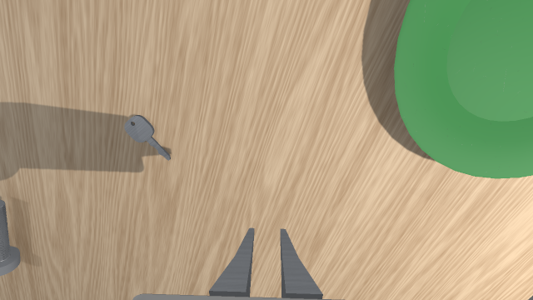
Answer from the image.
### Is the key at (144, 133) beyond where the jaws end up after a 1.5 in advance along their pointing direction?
Yes.

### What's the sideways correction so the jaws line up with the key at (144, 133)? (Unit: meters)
0.115 m left, approximately.

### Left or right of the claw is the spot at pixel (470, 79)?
Going by the photo, right.

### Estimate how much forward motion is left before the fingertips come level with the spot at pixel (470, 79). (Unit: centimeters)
About 8.6 cm.

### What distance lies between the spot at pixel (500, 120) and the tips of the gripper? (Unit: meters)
About 0.216 m straight-line.

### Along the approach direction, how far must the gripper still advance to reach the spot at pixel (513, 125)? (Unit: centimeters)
About 8.3 cm along the axis.

